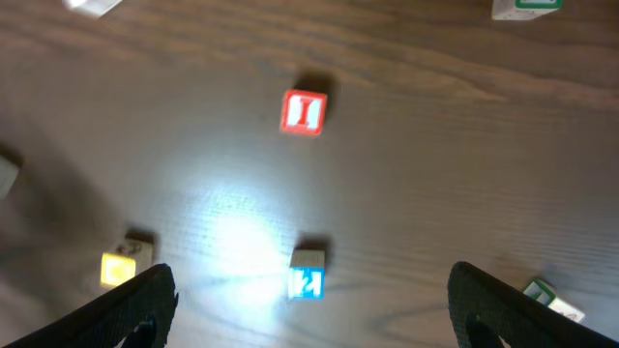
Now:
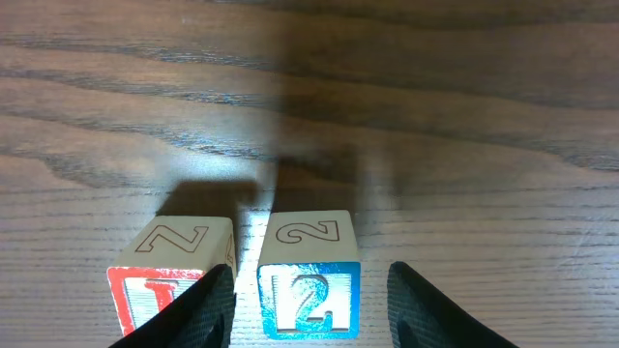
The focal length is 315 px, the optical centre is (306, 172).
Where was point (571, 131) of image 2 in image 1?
[477, 73]
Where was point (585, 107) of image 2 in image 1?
[483, 63]
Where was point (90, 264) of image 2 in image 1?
[253, 112]
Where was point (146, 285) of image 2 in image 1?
[300, 101]
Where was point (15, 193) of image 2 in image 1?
[232, 71]
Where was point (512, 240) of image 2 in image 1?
[452, 124]
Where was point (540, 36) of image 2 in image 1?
[464, 31]
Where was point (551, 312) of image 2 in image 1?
[472, 170]
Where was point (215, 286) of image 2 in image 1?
on the gripper
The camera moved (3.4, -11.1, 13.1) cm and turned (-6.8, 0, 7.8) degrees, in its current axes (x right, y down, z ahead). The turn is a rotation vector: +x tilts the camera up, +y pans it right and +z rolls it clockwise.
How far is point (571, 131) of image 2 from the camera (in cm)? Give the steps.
In image 1: (477, 73)
Lens distortion: small
Without the rotation = (477, 73) rotated by (6.8, 0, -7.8) degrees = (467, 6)
Parallax in y = 6 - 131 = -125 px
Pixels from centre = 6 - 172 = -166 px
Depth = (focal length · move down - pixels from centre · move ahead) / parallax = (315 · (-11.1) - (-166) · 13.1) / (-125) = (-3496.5 - (-2174.6)) / (-125) = -1321.9 / (-125) = 10.6 cm
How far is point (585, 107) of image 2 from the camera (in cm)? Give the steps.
In image 1: (483, 63)
Lens distortion: small
Without the rotation = (483, 63) rotated by (6.8, 0, -7.8) degrees = (473, -6)
Parallax in y = -6 - 107 = -113 px
Pixels from centre = -6 - 172 = -178 px
Depth = (focal length · move down - pixels from centre · move ahead) / parallax = (315 · (-11.1) - (-178) · 13.1) / (-113) = (-3496.5 - (-2331.8)) / (-113) = -1164.7 / (-113) = 10.3 cm
